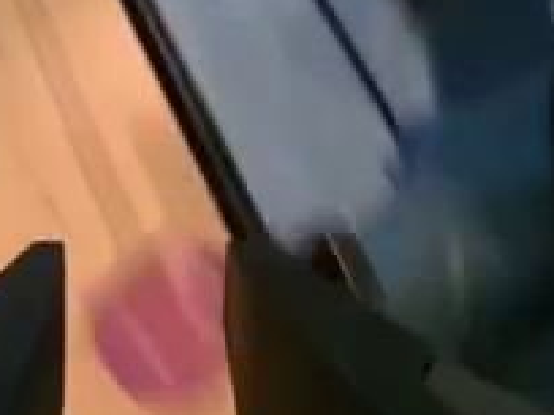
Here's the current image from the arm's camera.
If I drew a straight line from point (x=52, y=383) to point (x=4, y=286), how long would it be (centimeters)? Around 1.1 centimeters.
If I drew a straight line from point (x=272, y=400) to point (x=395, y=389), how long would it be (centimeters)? Around 2.0 centimeters.
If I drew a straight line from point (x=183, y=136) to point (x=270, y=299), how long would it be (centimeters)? Around 49.7 centimeters.
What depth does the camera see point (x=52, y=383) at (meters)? The depth is 0.083 meters.
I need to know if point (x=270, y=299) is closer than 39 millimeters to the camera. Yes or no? No.
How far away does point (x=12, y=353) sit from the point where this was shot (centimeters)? It's 7.2 centimeters away.
